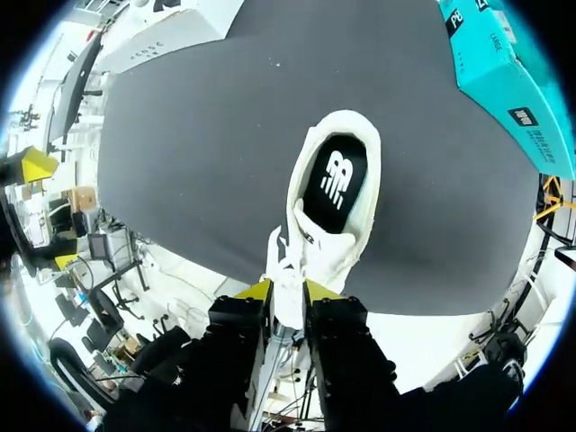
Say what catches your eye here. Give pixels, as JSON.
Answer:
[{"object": "white tongue", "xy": [288, 292]}]

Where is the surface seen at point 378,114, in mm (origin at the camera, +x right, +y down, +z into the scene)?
(118, -130, 210)

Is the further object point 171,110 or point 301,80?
point 171,110

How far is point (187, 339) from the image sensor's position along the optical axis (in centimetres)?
140.9

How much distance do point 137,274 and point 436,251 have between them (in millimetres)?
2342

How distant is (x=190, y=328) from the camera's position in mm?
1501

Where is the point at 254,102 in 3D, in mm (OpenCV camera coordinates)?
(-50, -155, 233)

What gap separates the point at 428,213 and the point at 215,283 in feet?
4.473

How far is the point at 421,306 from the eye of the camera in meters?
0.257

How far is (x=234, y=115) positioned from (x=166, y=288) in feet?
5.879

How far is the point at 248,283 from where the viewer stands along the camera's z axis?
30.0cm

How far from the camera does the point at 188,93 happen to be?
24.4 centimetres

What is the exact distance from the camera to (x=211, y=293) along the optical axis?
1.288m

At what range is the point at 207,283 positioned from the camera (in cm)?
126.9

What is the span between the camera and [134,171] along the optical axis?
299 mm

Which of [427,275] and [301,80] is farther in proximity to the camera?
[427,275]

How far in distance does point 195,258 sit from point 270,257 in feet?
0.490

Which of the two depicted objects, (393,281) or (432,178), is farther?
(393,281)
